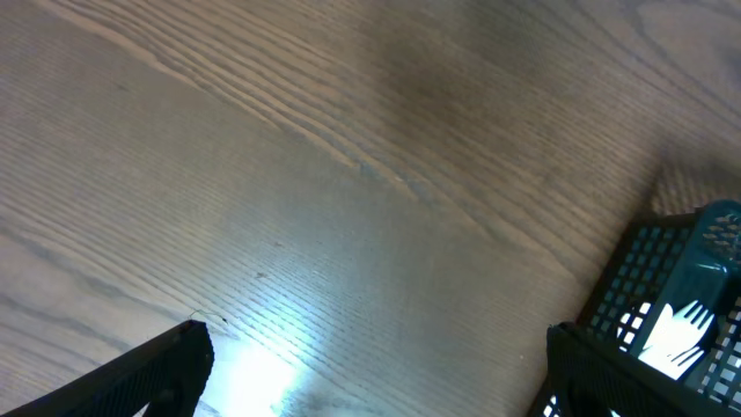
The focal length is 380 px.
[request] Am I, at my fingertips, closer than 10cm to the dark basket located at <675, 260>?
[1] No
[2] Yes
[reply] 1
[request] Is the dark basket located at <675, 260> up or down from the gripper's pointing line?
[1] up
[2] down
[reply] 2
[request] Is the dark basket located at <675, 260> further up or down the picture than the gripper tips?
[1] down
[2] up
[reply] 2
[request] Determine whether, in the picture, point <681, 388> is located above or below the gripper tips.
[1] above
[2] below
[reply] 2
